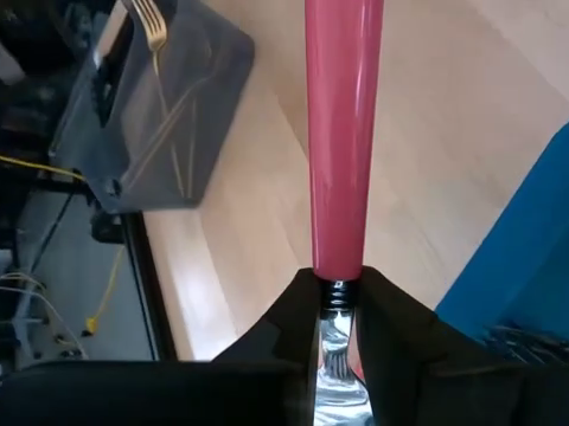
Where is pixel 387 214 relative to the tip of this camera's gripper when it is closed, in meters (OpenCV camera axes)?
(0.050, -0.019, 0.127)

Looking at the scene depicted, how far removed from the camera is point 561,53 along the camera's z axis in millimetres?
177

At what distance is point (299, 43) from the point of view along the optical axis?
0.997 ft

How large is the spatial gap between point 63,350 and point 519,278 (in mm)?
3630

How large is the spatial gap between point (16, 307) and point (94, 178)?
13.056ft

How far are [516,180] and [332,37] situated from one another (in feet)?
0.48

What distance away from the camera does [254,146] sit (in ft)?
1.09

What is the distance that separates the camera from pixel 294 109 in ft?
0.99

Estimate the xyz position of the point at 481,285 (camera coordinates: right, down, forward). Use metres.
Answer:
(0.082, 0.030, 0.155)

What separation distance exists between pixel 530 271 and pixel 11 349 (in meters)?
4.17

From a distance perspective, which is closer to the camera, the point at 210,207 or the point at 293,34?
the point at 293,34

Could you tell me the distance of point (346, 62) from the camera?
87 millimetres

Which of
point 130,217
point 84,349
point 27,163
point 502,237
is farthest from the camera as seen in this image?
point 84,349

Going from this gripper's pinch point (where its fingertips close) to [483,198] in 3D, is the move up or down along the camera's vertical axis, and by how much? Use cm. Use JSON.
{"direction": "up", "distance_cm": 2.8}

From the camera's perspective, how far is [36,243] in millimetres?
3891

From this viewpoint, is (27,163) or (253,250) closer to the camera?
(253,250)

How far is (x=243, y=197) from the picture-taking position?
337 mm

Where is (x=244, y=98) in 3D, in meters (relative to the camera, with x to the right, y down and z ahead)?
(-0.035, -0.103, 0.347)

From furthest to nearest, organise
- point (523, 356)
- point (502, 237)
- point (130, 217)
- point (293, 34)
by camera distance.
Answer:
point (130, 217) > point (293, 34) > point (523, 356) > point (502, 237)

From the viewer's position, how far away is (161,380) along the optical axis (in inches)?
1.38

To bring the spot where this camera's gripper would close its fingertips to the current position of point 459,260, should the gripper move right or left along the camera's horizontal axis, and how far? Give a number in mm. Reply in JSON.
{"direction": "right", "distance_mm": 80}

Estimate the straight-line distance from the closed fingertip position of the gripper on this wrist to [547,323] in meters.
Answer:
0.13

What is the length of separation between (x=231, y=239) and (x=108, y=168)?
180mm

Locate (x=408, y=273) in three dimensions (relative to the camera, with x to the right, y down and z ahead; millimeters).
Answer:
(73, 36, 223)

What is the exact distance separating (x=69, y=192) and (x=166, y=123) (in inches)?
108.47

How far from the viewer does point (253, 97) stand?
1.110 feet

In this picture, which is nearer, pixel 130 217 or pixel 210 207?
pixel 210 207
